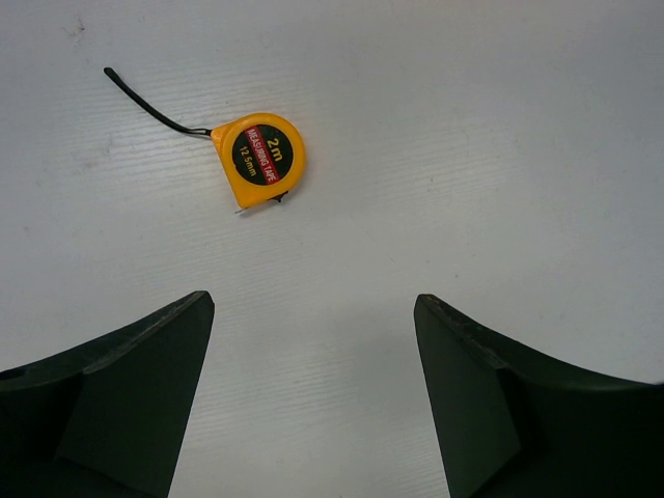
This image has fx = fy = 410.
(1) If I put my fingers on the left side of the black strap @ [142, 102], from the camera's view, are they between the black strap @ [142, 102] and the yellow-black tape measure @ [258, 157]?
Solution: no
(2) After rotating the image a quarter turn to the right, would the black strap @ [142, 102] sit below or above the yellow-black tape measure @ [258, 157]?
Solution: above
